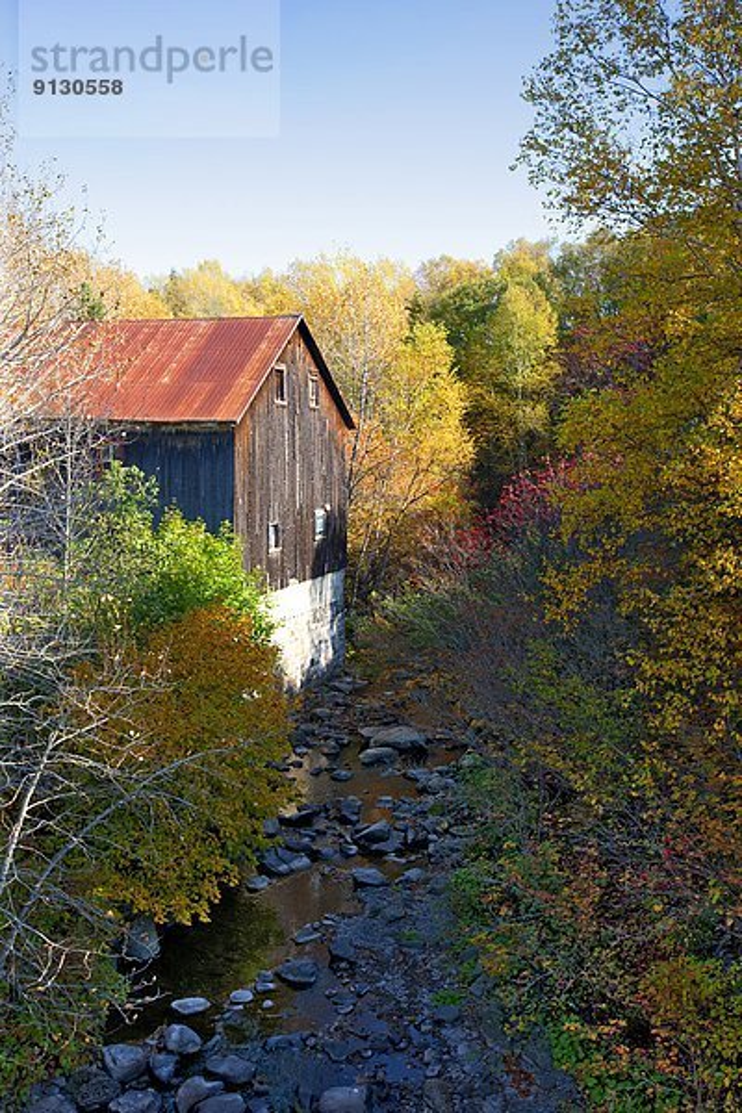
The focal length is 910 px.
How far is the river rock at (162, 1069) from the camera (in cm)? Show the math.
Opposite edges: (164, 1051), (164, 1085)
True size ≈ 36.1 cm
Size in the image = 1085 - 1051 = 34 px
Depth = focal length * true size / size in the image = 910 * 36.1 / 34 = 966.2 cm
